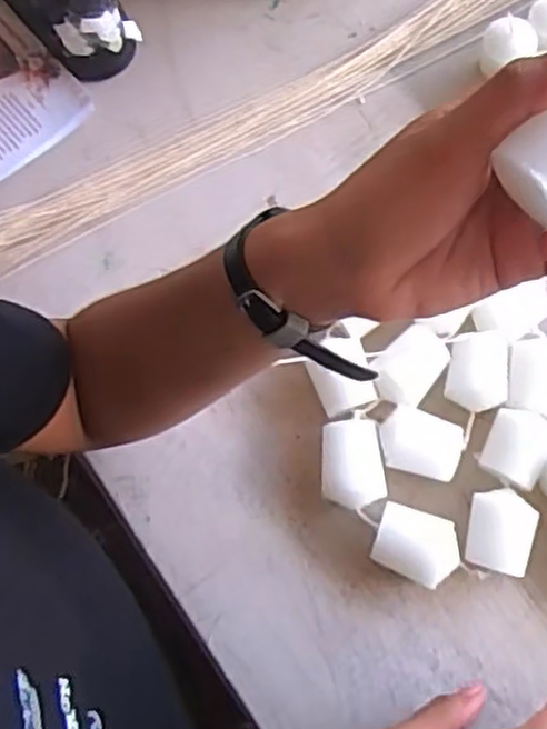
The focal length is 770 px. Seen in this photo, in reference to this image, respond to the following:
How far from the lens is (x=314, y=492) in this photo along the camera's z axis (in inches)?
20.09

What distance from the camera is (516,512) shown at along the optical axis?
1.530ft

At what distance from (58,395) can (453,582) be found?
260mm

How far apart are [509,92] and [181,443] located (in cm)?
35.0

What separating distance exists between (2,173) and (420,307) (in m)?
0.405

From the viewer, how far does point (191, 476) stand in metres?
0.515

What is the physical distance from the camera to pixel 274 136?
567 mm

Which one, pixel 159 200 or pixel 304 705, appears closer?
pixel 304 705

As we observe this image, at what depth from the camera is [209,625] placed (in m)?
0.493

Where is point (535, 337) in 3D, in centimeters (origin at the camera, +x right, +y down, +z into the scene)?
(17.0, -2.0, 49.9)

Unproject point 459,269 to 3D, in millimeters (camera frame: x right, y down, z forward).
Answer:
(69, -36, 283)

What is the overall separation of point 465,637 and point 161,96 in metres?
0.435

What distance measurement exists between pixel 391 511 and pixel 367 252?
0.798 ft

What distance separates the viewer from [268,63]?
585 mm

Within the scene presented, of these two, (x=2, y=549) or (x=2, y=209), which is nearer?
(x=2, y=549)

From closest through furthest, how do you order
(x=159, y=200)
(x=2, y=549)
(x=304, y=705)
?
(x=2, y=549)
(x=304, y=705)
(x=159, y=200)

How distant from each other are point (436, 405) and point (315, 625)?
0.151 m

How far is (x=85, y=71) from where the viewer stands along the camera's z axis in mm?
576

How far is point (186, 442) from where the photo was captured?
518 mm

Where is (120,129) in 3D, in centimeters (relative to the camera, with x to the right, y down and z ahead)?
(-12.0, -18.6, 58.5)

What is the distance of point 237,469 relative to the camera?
1.689 ft

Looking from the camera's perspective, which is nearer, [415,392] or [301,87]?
[415,392]

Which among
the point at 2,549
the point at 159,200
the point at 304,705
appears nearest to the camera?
the point at 2,549
